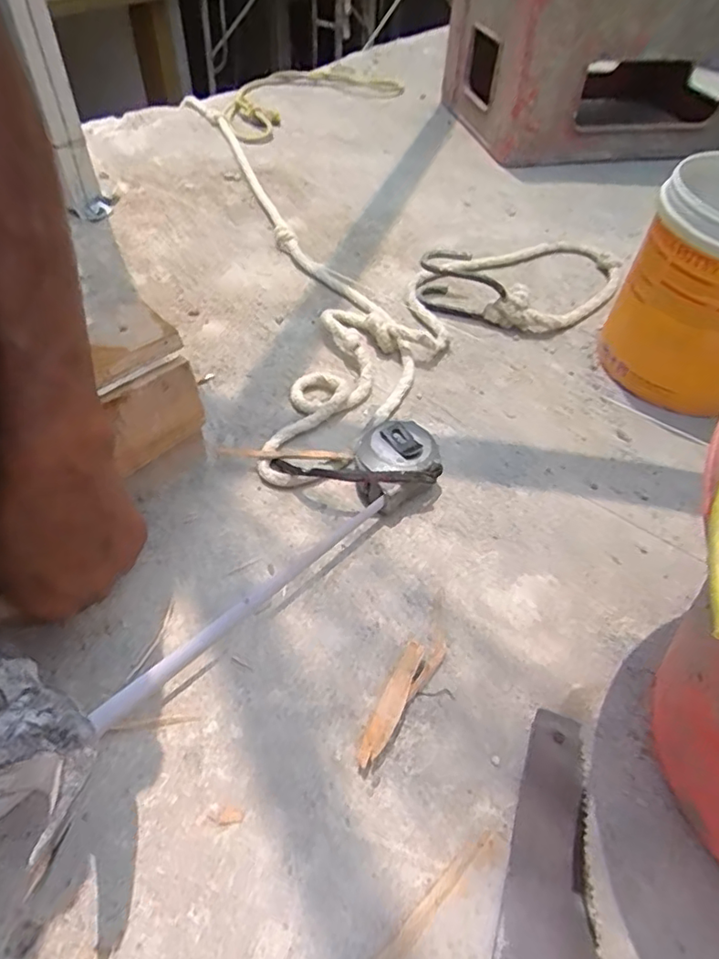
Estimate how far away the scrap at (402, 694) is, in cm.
33.6
